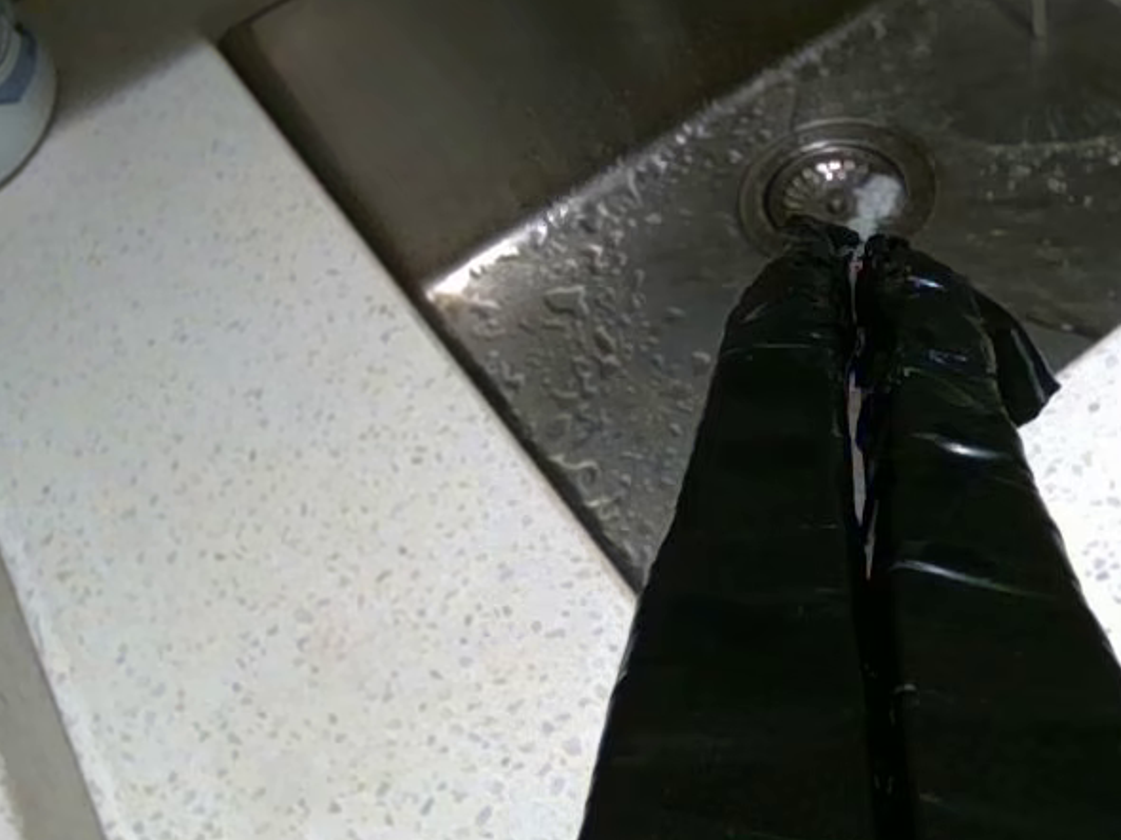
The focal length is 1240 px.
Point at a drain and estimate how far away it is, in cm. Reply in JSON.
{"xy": [844, 175], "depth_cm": 73.2}
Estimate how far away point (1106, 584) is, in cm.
33.2
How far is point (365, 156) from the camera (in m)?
0.642
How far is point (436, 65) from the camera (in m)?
0.638
